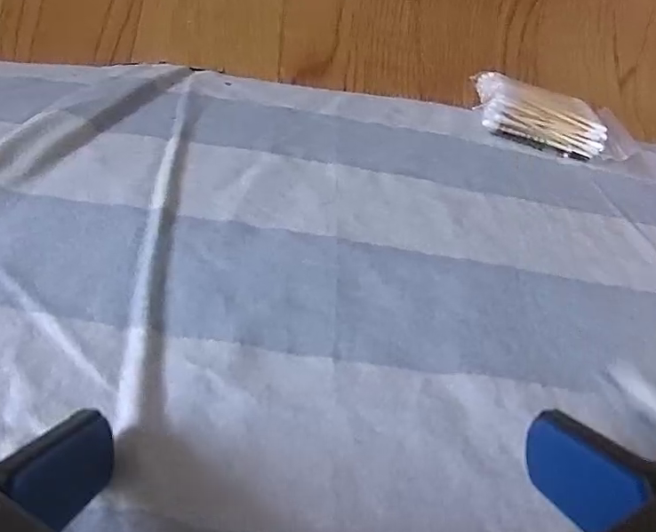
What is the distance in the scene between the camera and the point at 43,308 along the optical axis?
180 millimetres

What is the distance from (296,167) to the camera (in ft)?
0.892

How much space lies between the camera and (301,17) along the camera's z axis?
0.397 m

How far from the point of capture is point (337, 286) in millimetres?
213

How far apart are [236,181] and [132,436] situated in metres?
0.127

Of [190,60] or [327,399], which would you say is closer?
[327,399]

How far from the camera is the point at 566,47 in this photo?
0.426 m

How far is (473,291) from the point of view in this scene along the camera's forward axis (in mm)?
223

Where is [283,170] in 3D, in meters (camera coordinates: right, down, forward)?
(-0.018, -0.039, 0.268)

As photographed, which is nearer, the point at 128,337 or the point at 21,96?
the point at 128,337

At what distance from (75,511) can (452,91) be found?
38.1 cm

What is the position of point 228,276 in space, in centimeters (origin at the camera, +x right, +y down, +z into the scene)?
(-3.1, 0.3, 20.7)

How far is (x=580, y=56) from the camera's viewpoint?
42.9 centimetres

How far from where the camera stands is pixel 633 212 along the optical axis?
0.986 feet

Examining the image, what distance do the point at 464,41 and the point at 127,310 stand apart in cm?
32.0

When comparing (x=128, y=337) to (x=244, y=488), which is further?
(x=128, y=337)

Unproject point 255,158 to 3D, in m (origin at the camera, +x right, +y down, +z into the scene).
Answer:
(-0.030, -0.044, 0.271)

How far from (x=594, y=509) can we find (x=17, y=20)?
1.331 feet

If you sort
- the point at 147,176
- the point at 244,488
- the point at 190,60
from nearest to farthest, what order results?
the point at 244,488 < the point at 147,176 < the point at 190,60

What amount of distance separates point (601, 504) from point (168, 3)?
0.374 metres

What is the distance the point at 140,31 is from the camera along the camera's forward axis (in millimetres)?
381

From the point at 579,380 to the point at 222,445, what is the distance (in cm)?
11.1

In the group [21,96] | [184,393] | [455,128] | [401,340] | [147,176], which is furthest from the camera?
[455,128]
